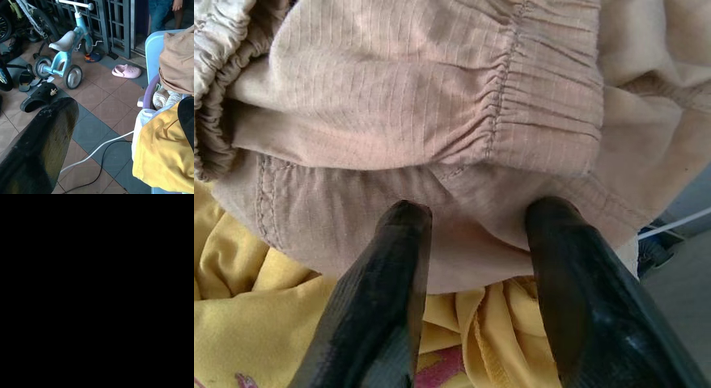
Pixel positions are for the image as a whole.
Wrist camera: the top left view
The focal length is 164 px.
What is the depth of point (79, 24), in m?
1.177
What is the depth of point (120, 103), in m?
1.052
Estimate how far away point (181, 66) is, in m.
0.287
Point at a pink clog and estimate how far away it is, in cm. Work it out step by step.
Position in the image: (127, 70)
Opposite edges: (113, 69), (141, 73)
Apparent size = √((141 - 113)² + (73 - 69)²) = 28 px
Actual size ≈ 20.4 cm
Depth = focal length · actual size / apparent size = 164 · 20.4 / 28 = 119.5 cm
